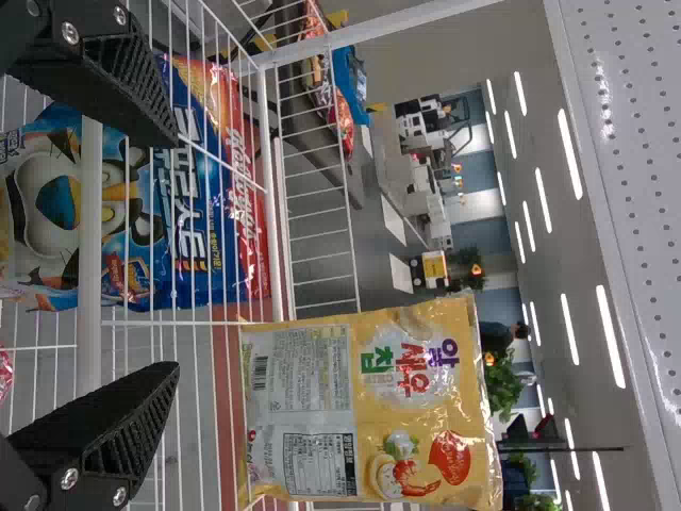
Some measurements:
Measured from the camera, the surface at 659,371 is 36.2 centimeters away.
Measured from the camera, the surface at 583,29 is 42.6 centimeters away.
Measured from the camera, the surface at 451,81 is 229.6 centimeters away.
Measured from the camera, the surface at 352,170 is 169.4 centimeters away.
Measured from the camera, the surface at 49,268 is 41.2 centimeters away.
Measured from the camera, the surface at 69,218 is 41.4 centimeters away.
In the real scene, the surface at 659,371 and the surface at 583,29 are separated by 34.1 centimeters, point to point.
